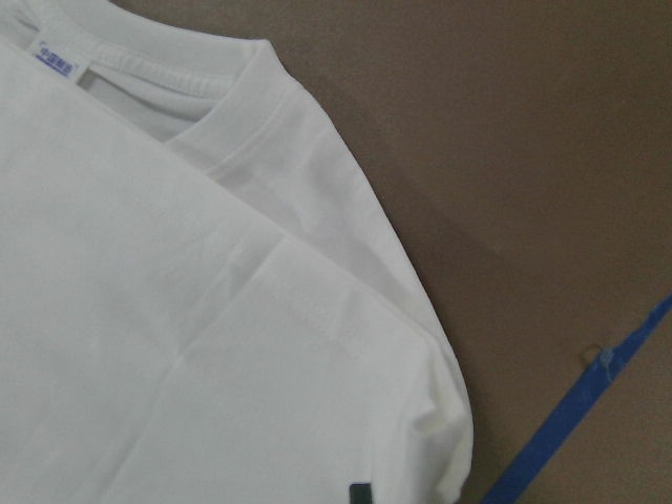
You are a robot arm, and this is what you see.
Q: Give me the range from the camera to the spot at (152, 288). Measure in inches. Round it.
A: 8 inches
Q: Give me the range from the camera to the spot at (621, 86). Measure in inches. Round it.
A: 8 inches
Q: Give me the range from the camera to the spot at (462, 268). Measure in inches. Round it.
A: 8 inches
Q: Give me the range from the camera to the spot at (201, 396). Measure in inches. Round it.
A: 8 inches
